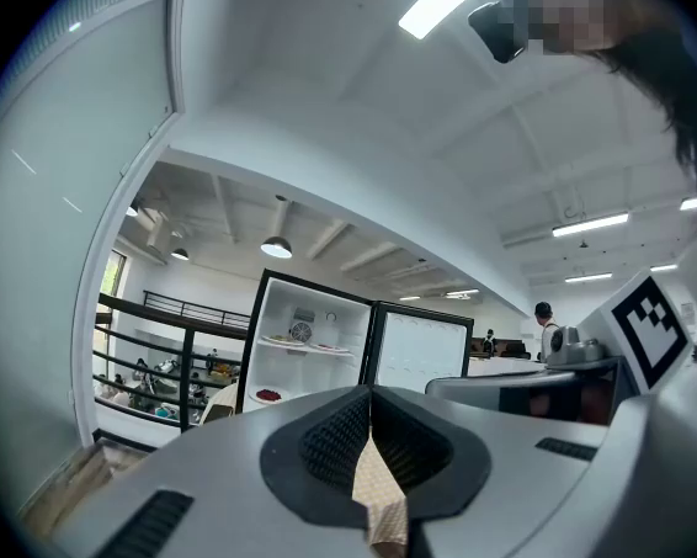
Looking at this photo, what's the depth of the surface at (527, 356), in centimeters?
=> 200.4 centimeters.
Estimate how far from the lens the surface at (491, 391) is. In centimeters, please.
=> Roughly 8.2 centimeters.
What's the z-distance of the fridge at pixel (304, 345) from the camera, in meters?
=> Close to 0.638 meters.
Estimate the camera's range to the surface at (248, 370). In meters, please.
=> Estimated at 0.467 meters.
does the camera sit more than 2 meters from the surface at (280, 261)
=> Yes
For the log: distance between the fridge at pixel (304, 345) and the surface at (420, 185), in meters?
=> 2.451 meters
